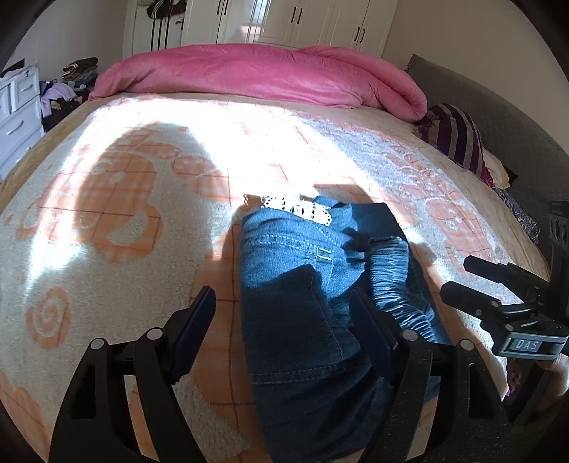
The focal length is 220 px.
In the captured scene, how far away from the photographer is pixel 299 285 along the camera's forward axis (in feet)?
0.46

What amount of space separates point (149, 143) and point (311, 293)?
13.18 inches

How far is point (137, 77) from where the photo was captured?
45.5 cm

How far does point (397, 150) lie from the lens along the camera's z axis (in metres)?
0.50

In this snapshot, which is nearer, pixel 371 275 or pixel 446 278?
pixel 371 275

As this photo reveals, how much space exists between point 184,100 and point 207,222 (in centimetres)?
43.0

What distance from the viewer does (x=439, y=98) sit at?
114.1 cm

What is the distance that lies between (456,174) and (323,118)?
1.721 ft

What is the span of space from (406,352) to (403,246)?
11.7 cm

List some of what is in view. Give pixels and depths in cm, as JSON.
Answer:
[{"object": "striped pillow", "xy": [454, 135], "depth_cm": 71.3}, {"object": "rolled pink duvet", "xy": [256, 75], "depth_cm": 54.4}]

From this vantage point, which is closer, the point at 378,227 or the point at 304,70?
the point at 378,227

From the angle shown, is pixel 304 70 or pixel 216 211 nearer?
pixel 216 211

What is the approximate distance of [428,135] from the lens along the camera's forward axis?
2.576ft

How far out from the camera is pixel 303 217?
18.8 cm

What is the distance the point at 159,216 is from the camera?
19.8 centimetres

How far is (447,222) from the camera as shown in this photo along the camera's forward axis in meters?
0.32

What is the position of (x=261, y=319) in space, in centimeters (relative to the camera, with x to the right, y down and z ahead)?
(-1.2, 4.9, 12.0)

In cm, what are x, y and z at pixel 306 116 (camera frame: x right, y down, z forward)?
(6.1, -30.4, 50.5)
